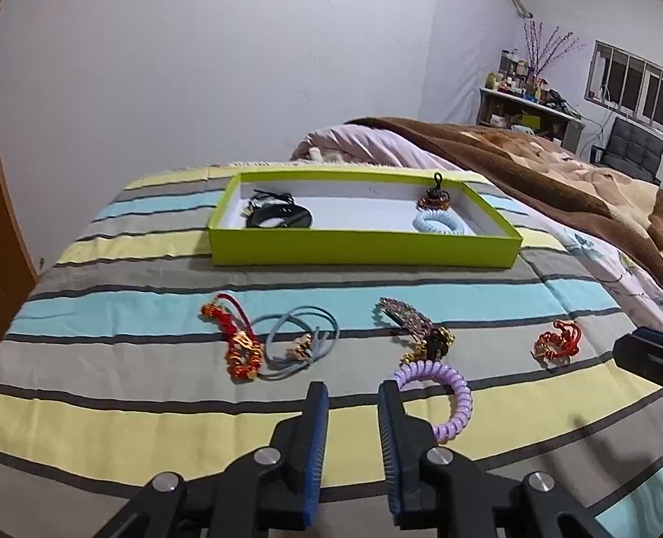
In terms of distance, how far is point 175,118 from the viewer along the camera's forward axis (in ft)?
3.543

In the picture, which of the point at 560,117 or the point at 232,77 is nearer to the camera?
the point at 232,77

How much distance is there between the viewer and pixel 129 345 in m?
0.192

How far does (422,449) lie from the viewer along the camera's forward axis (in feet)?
0.254

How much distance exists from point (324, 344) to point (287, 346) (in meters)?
0.023

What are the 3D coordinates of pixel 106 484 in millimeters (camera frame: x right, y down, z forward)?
(-115, 102, 114)

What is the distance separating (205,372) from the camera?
0.597 feet

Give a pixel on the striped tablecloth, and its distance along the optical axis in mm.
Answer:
(137, 420), 149 mm

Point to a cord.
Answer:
(277, 212)

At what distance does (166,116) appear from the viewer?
1.051 meters

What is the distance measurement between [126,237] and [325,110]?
1.367 m

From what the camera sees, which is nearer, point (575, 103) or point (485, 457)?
point (485, 457)

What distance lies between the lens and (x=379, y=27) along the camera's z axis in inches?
53.34

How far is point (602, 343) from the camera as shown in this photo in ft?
0.692

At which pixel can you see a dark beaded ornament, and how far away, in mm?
[436,196], 386 mm

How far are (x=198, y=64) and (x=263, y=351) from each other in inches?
49.01

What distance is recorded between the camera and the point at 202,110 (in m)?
1.128

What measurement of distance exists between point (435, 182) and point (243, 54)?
1124 mm

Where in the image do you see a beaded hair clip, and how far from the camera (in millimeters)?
[413,325], 217 millimeters

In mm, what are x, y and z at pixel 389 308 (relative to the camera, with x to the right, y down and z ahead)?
(41, 27, 232)

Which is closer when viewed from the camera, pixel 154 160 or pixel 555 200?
pixel 555 200

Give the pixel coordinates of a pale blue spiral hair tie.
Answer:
[437, 224]

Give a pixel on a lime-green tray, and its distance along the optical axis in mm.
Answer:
[365, 251], 271 mm
